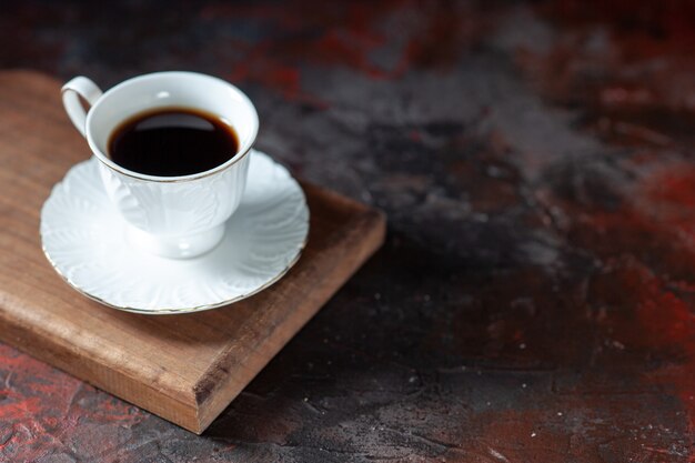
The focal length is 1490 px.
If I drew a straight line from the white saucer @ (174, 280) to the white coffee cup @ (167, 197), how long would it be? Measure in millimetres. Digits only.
47

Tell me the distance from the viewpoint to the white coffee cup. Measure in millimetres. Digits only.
706

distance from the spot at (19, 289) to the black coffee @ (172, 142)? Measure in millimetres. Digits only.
104

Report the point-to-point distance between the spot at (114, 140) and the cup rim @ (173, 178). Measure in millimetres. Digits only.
53

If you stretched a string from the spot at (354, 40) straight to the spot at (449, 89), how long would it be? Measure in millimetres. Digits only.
82

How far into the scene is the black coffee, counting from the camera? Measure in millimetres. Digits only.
736

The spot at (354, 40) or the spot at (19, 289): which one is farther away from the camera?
spot at (354, 40)

